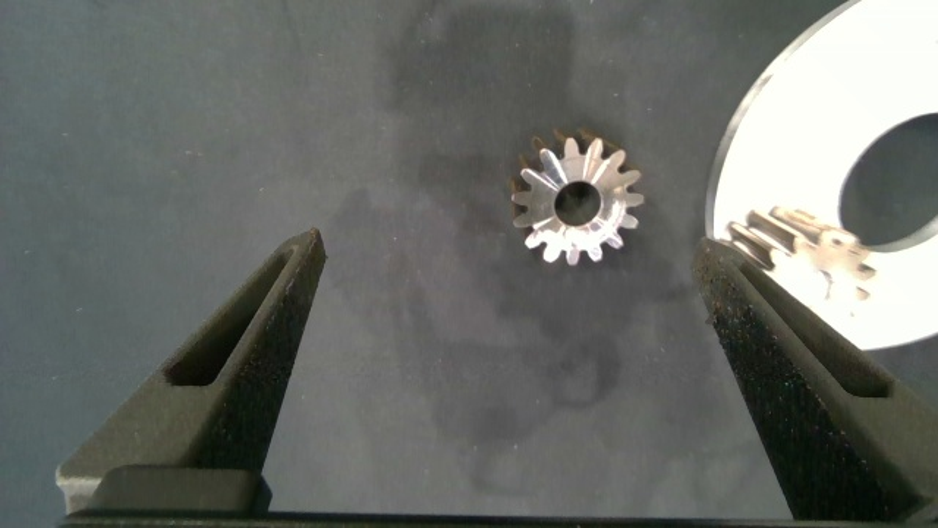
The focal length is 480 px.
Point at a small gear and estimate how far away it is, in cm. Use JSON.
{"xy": [578, 201], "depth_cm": 15.7}
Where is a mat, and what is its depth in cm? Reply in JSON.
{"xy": [219, 118], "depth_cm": 16.4}
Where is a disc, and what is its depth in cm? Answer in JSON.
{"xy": [762, 162], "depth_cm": 16.4}
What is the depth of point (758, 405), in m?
0.095
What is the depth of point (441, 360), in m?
0.205
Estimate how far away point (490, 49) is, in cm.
15.6
